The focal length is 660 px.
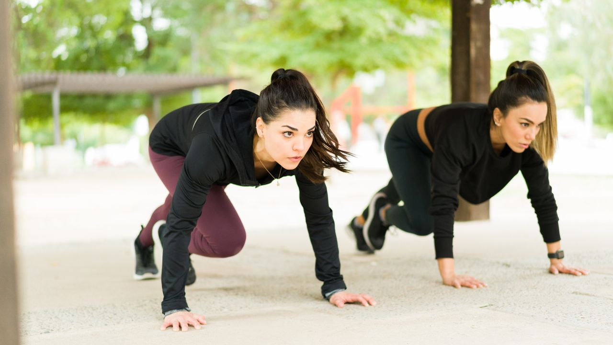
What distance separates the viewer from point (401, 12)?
1914 cm

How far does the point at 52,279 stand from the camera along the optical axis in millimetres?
4566

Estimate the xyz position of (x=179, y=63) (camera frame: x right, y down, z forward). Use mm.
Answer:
(-5439, -4681, 28422)

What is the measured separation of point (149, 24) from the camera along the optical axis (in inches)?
1089

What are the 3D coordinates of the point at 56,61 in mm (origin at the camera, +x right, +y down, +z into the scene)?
(-9579, -4244, 25438)

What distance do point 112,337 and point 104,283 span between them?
1.47 m

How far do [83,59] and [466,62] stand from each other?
72.4 feet

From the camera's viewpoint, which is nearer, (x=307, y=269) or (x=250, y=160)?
(x=250, y=160)

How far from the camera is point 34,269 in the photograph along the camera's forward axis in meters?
5.02

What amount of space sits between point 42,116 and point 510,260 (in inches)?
1036

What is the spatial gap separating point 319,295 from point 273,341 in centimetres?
99

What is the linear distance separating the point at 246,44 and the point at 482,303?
62.5 feet

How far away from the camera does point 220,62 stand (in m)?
31.5

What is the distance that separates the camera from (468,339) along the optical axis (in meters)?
2.72

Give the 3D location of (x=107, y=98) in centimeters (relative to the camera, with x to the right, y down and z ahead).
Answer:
(-832, -309, 2778)

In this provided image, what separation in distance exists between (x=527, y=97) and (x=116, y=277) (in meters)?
2.92

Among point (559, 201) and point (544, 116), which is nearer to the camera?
point (544, 116)

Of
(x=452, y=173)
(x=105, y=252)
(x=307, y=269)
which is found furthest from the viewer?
(x=105, y=252)

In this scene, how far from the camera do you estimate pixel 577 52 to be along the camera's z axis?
23125mm

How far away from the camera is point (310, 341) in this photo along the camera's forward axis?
2.78m

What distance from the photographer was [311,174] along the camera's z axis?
10.8ft

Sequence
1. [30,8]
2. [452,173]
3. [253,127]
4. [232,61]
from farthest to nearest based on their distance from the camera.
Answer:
[232,61], [30,8], [452,173], [253,127]

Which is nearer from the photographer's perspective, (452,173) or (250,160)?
(250,160)
